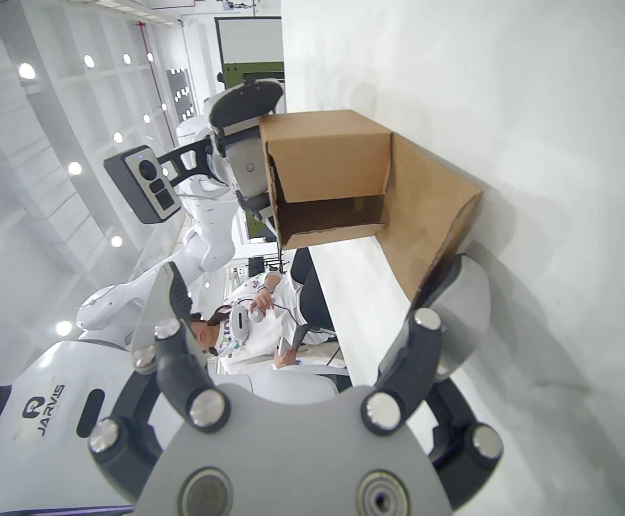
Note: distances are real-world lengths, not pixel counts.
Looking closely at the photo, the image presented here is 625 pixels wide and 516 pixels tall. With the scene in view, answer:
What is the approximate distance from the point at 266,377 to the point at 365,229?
0.47m

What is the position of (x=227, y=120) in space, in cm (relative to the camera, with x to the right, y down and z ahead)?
(-6.2, -9.0, 16.9)

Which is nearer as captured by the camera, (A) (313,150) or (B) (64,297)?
(A) (313,150)

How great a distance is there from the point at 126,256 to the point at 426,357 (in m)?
5.89

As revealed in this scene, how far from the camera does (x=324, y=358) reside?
964 mm

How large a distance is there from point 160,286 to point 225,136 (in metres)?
0.15

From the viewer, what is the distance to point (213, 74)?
465.7 centimetres

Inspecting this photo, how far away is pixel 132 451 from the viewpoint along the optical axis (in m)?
0.05

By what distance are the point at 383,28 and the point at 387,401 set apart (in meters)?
0.19

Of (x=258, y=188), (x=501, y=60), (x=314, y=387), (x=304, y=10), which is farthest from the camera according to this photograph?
(x=314, y=387)

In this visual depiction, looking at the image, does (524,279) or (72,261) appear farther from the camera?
(72,261)

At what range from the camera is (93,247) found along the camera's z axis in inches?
159.01

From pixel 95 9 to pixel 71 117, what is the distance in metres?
2.03

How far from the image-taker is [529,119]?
0.07 metres

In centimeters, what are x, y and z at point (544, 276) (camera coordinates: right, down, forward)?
(7.2, 1.1, 6.8)

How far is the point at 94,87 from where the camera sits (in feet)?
12.68

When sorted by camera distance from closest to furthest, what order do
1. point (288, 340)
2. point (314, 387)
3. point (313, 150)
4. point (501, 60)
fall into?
point (501, 60)
point (313, 150)
point (314, 387)
point (288, 340)

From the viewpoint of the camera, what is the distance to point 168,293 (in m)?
0.09

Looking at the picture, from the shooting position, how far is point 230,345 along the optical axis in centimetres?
97.3

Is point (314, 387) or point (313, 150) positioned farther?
point (314, 387)

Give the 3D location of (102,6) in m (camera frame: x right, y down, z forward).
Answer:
(-3.755, -4.194, 3.552)

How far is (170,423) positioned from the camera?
35.0cm

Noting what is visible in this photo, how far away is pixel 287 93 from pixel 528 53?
527mm
